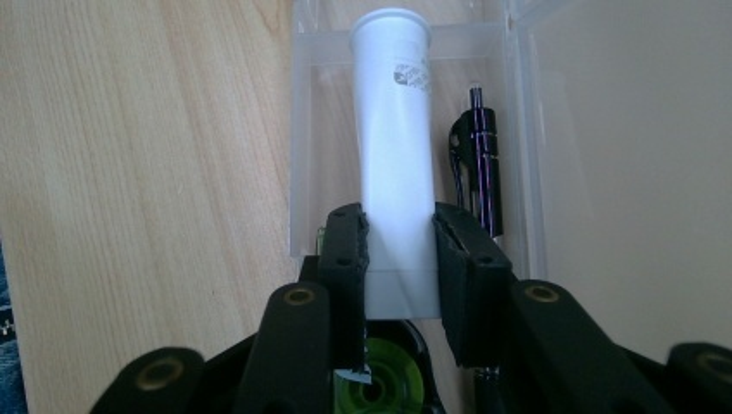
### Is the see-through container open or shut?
The see-through container is open.

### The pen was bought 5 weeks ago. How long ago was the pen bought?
The pen was bought 5 weeks ago.

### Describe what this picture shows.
A black gripper holds a white tube over an open clear plastic box containing a dark pen, with a round green and black object below, all on a light wood-grain surface.

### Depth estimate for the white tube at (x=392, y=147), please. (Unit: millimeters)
86 mm.

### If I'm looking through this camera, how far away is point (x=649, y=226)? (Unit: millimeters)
129 mm.

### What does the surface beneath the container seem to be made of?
It seems to be made of light-coloured wood or a wood-effect laminate.

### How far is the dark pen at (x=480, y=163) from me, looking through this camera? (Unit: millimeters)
125 mm.

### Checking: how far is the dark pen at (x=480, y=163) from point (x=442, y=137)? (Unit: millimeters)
20 mm.

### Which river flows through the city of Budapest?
The Danube flows through Budapest.

